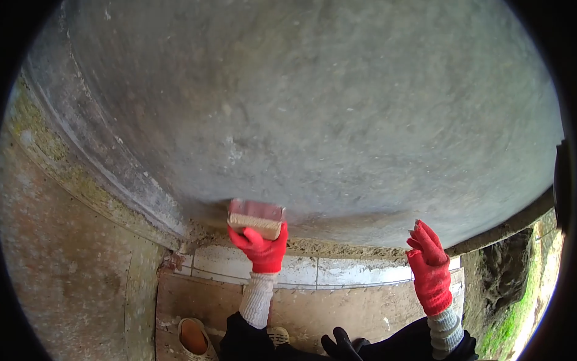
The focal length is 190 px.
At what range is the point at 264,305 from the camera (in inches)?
13.04

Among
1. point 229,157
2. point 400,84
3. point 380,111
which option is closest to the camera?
point 400,84

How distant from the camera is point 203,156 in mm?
210

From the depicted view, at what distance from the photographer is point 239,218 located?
294 mm

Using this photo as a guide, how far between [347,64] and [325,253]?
0.55 meters

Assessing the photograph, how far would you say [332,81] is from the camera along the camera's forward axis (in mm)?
116

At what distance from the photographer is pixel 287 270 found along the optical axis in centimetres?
53.0

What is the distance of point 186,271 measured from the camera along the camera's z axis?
0.48 metres

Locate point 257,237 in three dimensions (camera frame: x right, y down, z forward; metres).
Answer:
(-0.056, 0.102, 0.323)

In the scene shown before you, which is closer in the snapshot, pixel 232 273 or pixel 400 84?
pixel 400 84

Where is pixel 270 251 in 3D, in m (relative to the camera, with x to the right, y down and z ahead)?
(-0.036, 0.142, 0.360)

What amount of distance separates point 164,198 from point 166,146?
7.79 inches

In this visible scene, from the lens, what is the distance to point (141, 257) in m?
0.35

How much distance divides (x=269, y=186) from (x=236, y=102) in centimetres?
13.9

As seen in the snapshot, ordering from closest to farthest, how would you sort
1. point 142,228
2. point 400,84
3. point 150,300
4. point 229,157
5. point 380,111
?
point 400,84 → point 380,111 → point 229,157 → point 142,228 → point 150,300

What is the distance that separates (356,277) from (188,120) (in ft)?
2.06

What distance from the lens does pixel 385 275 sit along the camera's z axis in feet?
1.79

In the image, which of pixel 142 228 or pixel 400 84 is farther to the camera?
pixel 142 228

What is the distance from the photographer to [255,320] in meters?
0.29

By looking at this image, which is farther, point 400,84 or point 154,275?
point 154,275

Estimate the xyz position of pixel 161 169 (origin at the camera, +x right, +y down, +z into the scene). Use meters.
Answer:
(-0.203, -0.019, 0.250)

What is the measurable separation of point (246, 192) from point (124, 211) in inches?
8.91

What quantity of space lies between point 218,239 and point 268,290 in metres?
0.26
